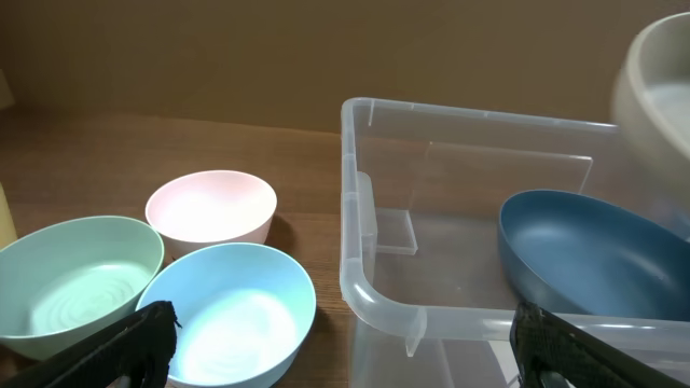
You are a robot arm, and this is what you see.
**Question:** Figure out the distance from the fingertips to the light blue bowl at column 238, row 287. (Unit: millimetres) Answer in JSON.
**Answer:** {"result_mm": 226}

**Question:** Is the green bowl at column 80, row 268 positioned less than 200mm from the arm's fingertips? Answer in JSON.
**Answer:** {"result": false}

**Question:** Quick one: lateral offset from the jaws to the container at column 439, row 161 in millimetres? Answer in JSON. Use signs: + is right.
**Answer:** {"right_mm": 105}

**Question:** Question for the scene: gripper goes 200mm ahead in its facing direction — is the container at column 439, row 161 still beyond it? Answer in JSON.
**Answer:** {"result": true}

